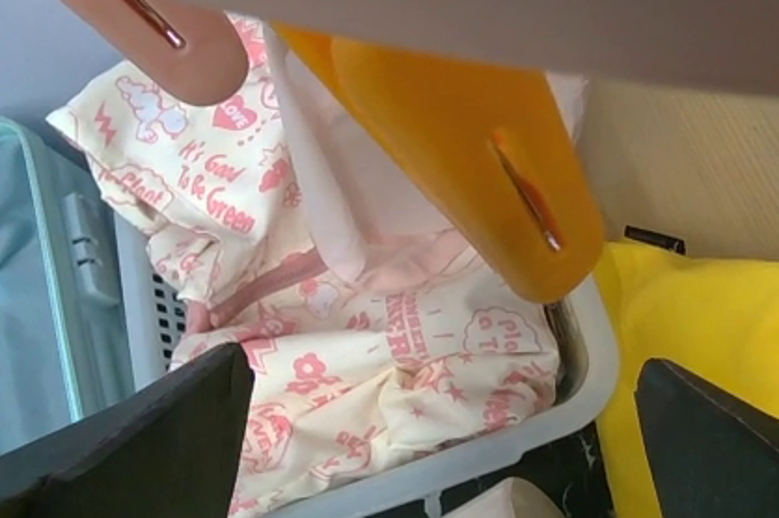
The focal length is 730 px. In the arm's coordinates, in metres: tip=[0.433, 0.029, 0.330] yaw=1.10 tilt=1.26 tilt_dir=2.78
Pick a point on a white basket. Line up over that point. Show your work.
White basket: pixel (578, 321)
Going straight down, the gripper lands at: (611, 499)
Error right in the image ≈ 0.003 m
Error up in the image ≈ 0.076 m
Image right, in the arm's axes = (cos(yaw), sin(yaw)) = (cos(1.10), sin(1.10)) = (0.454, 0.891)
Image up, in the arm's axes = (-sin(yaw), cos(yaw)) = (-0.891, 0.454)
Move = error right · image right + error up · image up = 0.003 · (0.454, 0.891) + 0.076 · (-0.891, 0.454) = (-0.066, 0.037) m
Target = tip + move = (0.433, 0.029) + (-0.066, 0.037) = (0.367, 0.066) m
Length of the move = √((-0.066)² + 0.037²) = 0.076 m
Already lined up (within 0.02 m)? 0.076 ≥ 0.02, so no
